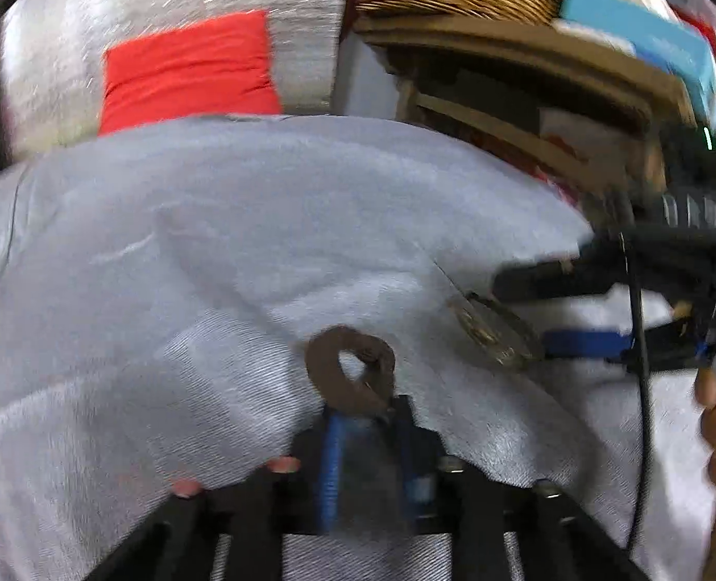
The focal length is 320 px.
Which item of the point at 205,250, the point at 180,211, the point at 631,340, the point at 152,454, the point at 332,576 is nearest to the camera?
the point at 332,576

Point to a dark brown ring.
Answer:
(351,369)

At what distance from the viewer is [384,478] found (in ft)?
0.340

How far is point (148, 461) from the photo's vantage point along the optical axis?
0.318ft

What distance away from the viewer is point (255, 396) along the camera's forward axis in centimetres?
12.4

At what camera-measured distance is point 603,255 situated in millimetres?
92

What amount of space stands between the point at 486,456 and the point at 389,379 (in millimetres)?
54

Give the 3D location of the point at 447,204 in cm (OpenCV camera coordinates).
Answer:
(8.1, -7.9, 27.7)

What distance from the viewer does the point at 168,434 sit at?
10.7 centimetres

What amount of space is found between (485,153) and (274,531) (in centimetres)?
54.1

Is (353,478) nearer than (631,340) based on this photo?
Yes

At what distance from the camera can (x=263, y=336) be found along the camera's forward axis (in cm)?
14.7

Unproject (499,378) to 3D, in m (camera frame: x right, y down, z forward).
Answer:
(0.071, 0.043, 0.145)

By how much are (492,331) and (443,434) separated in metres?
0.064

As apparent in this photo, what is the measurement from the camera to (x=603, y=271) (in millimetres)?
95

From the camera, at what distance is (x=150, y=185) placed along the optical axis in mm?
288

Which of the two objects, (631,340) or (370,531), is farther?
(631,340)

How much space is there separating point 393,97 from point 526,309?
3.047ft
